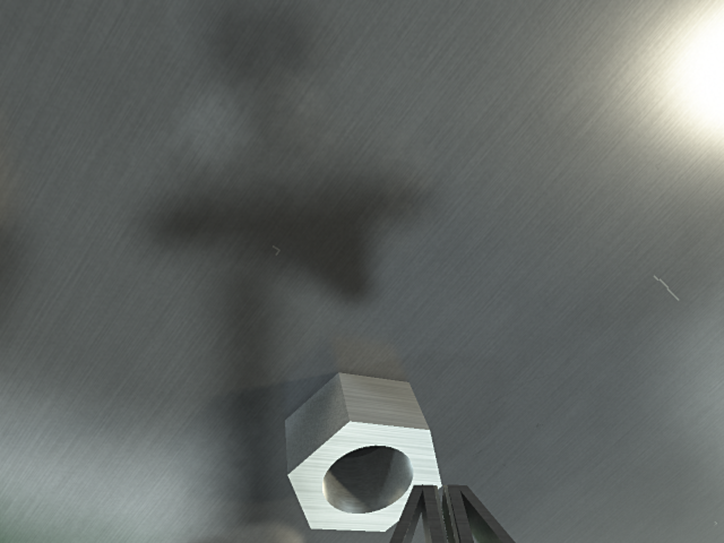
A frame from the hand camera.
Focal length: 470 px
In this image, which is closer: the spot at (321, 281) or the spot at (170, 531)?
the spot at (321, 281)
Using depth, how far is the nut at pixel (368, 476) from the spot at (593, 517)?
9.0 cm
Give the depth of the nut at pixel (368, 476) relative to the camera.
11.8 cm
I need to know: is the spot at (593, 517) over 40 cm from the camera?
no
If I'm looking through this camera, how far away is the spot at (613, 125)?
9.8 cm
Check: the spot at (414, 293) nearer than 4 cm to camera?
no
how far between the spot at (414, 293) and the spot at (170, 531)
9.1 cm
